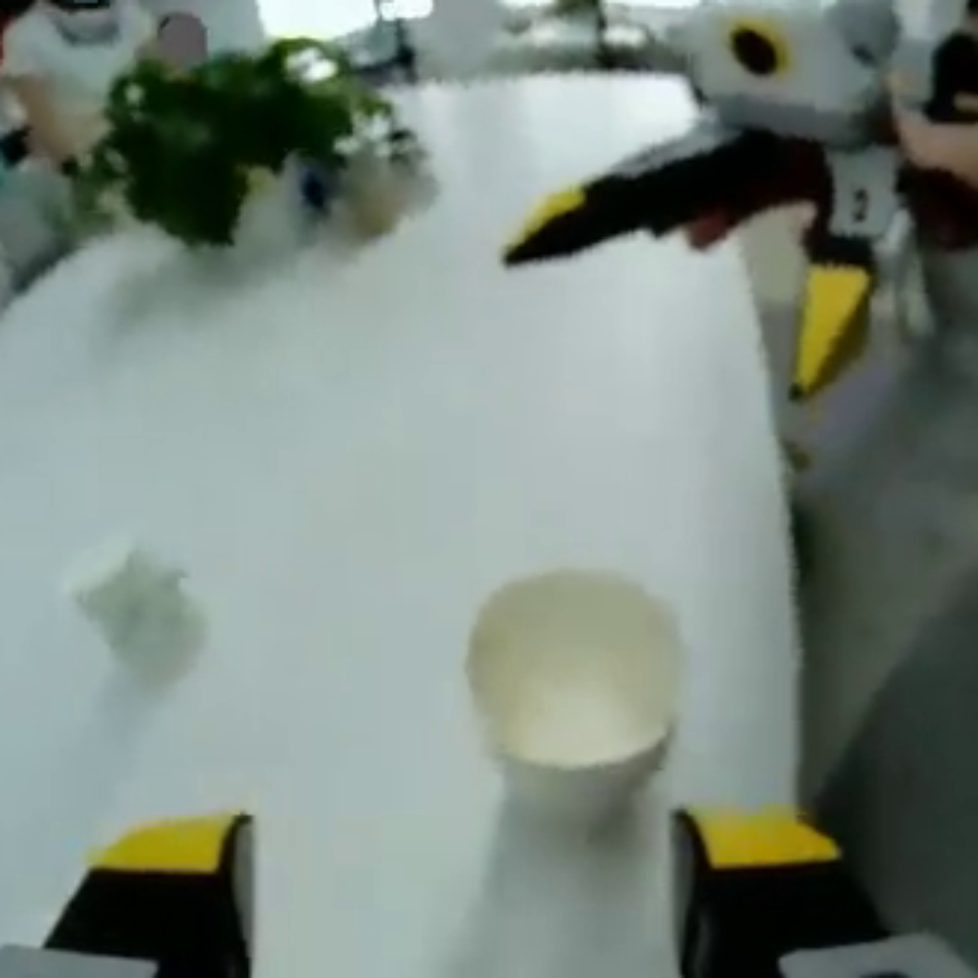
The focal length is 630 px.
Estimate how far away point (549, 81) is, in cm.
135.3
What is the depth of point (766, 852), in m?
0.080
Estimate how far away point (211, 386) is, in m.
0.548
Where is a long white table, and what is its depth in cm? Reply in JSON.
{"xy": [327, 413], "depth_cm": 48.4}
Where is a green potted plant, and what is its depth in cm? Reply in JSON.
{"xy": [220, 134], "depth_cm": 53.8}
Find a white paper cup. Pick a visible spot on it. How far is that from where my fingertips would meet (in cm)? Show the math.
Where the fingertips would meet: at (432, 790), depth ~ 12.4 cm
White paper cup: at (570, 680), depth ~ 19.9 cm
Forward = object depth - fingertip depth = 19.9 - 12.4 = 7.5 cm
Right of the fingertips ~ 4.3 cm
Down from the fingertips ~ -0.7 cm
Distance = sqrt(forward**2 + right**2 + down**2) = sqrt(7.5**2 + 4.3**2 + (-0.7)**2) = 8.7 cm
